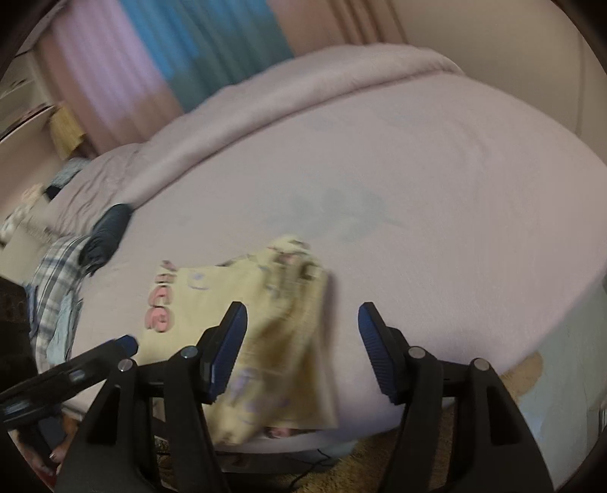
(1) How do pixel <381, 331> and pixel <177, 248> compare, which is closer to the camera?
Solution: Pixel <381, 331>
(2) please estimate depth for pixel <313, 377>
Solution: Approximately 158 mm
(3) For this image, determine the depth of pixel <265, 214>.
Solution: Approximately 321 mm
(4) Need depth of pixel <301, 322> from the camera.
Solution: Approximately 175 mm
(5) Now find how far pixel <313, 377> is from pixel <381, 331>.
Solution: Approximately 98 mm
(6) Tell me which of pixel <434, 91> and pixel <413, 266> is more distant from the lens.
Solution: Pixel <434, 91>
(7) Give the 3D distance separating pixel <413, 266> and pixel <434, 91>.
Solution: Approximately 491 mm
